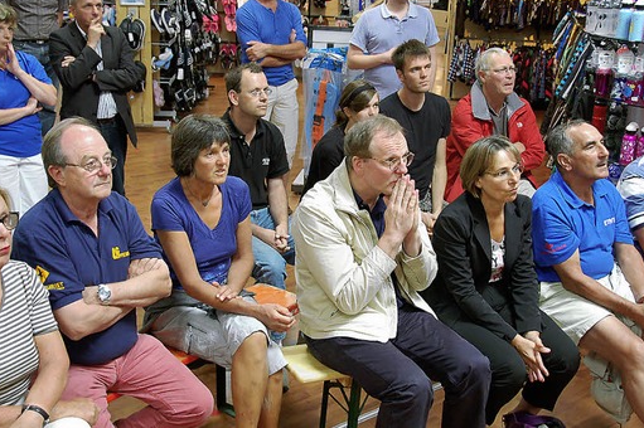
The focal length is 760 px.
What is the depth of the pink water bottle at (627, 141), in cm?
452.3
